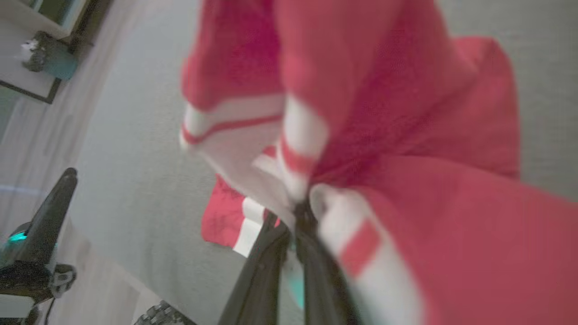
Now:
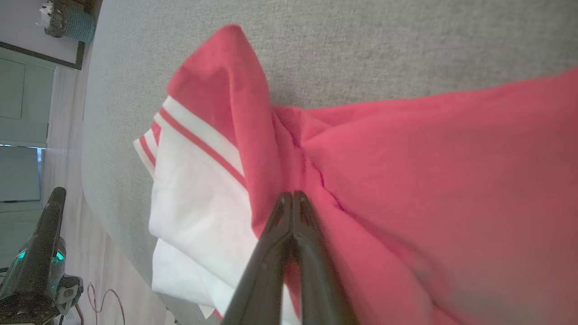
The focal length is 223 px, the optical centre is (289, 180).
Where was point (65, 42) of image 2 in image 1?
[41, 77]
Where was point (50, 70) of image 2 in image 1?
[10, 102]
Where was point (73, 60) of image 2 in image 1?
[45, 94]
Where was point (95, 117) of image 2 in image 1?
[106, 130]
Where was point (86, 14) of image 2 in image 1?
[69, 54]
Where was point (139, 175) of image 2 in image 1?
[161, 168]
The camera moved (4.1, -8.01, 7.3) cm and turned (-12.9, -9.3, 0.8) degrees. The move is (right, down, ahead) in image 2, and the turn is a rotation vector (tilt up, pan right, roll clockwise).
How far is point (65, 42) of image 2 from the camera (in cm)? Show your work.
Same point in image 1: (41, 77)
Lens distortion: too large to triangulate
Depth: about 139.5 cm
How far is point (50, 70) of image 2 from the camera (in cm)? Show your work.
Same point in image 1: (10, 102)
Lens distortion: too large to triangulate
Depth: about 196.2 cm
